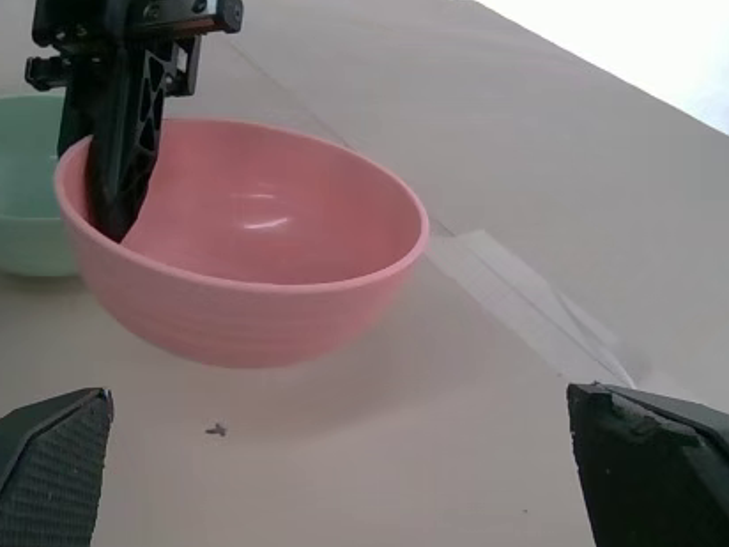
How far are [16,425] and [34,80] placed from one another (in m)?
0.29

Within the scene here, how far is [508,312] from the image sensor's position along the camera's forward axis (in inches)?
16.39

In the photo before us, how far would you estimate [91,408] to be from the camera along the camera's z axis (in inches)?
3.51

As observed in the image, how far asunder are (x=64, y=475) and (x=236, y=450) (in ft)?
0.69

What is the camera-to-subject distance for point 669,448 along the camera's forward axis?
0.08 meters

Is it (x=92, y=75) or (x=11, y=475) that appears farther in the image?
(x=92, y=75)

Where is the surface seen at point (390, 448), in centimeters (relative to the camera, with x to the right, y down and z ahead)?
(1.1, 7.7, 30.4)

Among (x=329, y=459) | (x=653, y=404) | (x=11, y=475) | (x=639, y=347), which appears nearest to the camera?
(x=11, y=475)

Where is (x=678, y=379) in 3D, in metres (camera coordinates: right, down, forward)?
(0.171, 0.059, 0.400)

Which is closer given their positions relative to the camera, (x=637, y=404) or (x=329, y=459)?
(x=637, y=404)

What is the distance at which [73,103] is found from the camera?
295 millimetres

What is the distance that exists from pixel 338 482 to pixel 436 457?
49 mm

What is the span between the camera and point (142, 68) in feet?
0.92

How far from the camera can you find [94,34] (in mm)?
277

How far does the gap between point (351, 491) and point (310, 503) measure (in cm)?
1.9

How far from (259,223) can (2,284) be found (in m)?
0.13

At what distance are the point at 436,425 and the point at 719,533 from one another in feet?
0.85

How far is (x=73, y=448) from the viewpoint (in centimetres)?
8.0

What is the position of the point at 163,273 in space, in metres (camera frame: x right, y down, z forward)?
(-0.062, 0.000, 0.210)

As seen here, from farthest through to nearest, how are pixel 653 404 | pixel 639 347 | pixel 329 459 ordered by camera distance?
pixel 639 347 → pixel 329 459 → pixel 653 404

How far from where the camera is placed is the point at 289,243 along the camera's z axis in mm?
329

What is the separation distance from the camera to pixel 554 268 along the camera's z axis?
46.8cm

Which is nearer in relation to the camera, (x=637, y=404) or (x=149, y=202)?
(x=637, y=404)
